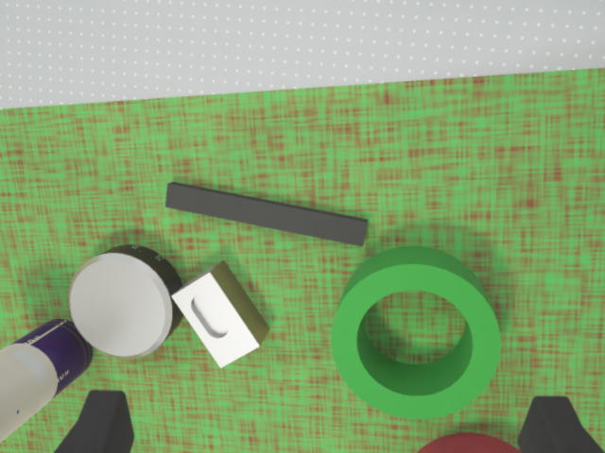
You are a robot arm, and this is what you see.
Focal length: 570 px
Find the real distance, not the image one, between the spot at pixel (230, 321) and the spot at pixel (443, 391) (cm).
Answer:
Around 15.7 centimeters.
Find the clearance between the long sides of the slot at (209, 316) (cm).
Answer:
Around 1.8 centimeters.
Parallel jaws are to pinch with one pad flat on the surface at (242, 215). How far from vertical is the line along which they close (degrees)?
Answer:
Around 0°.
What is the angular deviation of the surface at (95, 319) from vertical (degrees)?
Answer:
Around 90°.
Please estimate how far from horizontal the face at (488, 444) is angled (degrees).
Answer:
Around 90°.
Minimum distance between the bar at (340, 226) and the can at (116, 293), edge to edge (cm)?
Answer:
Around 3.9 centimeters.
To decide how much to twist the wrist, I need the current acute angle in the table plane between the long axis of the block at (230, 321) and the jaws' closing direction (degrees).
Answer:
Around 55°.
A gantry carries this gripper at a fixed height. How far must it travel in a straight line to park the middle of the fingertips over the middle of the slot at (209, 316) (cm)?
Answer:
Around 14.1 centimeters.
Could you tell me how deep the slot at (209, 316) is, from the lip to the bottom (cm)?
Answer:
Around 0.7 centimeters.
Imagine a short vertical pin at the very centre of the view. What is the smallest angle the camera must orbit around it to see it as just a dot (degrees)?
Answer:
Around 16°.
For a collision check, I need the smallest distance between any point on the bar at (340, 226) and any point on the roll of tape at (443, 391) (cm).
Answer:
Around 1.2 centimeters.
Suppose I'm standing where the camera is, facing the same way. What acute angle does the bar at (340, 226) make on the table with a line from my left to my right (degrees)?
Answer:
Around 9°.
